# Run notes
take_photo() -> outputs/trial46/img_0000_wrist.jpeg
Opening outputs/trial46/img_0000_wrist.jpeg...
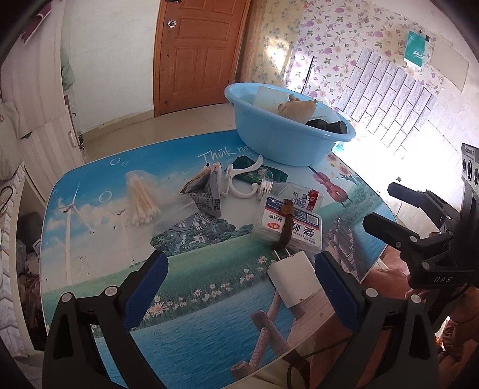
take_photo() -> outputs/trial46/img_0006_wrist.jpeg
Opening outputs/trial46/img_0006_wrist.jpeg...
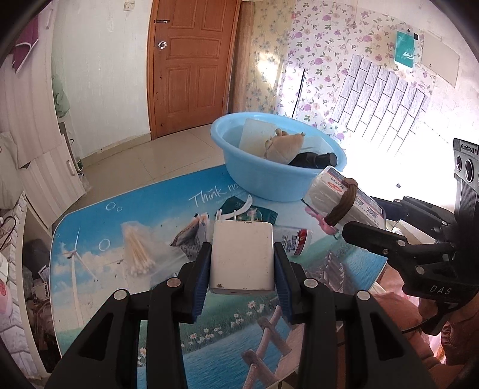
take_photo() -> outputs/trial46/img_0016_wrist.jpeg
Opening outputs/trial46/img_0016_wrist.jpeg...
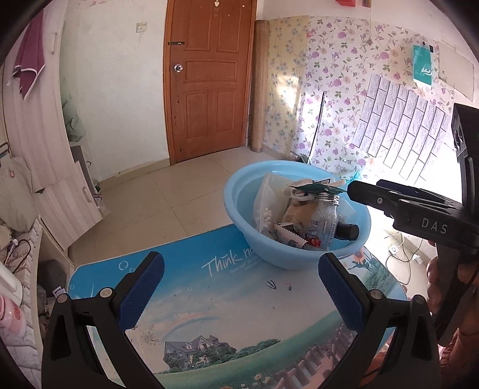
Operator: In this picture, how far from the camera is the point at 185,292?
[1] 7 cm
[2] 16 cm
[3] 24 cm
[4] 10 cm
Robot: 3
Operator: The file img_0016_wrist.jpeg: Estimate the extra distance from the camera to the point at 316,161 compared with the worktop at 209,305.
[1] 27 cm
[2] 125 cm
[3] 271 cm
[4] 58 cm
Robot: 2
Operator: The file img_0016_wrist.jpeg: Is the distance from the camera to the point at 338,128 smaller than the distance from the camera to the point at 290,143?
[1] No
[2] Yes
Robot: 2
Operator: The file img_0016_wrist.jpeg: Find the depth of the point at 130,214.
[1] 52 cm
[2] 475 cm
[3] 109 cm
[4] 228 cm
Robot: 3
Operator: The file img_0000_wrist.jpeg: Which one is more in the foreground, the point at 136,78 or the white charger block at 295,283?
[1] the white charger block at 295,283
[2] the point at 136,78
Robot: 1
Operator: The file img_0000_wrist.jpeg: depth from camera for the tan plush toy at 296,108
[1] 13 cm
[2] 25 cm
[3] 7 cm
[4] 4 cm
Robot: 2
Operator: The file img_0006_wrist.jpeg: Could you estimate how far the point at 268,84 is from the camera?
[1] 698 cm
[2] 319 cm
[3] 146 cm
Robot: 3
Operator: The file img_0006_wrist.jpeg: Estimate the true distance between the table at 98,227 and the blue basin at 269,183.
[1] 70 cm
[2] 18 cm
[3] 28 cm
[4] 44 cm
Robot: 3
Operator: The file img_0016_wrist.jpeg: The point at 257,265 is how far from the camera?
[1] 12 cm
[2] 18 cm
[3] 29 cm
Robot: 3
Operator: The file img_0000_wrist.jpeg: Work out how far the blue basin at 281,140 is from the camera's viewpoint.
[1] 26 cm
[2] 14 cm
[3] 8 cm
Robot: 1
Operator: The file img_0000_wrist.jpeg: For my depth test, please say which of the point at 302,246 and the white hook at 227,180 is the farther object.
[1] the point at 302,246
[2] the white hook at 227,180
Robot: 2
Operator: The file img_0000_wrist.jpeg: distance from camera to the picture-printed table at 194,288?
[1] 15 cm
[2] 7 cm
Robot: 1
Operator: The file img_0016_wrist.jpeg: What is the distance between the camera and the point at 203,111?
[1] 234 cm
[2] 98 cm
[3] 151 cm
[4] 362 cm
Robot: 3
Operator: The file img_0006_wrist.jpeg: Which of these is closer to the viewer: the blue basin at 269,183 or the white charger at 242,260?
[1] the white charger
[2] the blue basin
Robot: 1
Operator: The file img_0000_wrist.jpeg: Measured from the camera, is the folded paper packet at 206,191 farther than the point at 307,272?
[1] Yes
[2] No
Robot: 1
